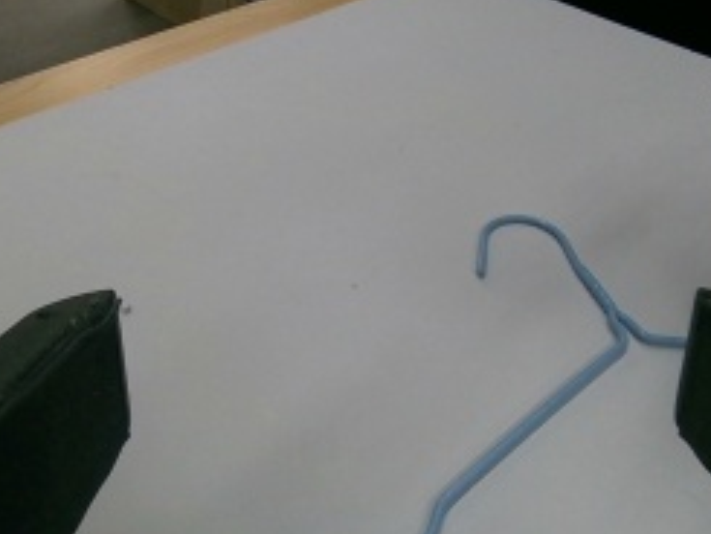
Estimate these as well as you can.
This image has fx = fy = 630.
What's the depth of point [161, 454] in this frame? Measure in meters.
0.25
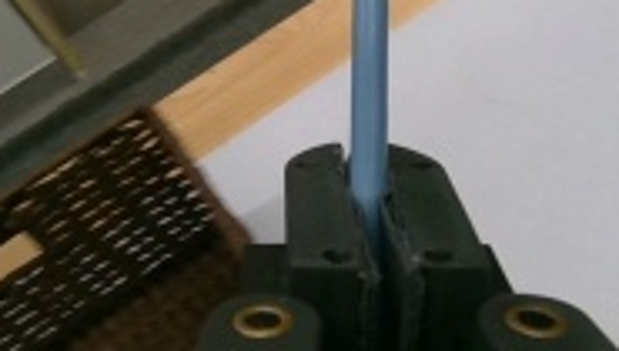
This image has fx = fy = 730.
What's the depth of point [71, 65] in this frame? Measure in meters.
1.50
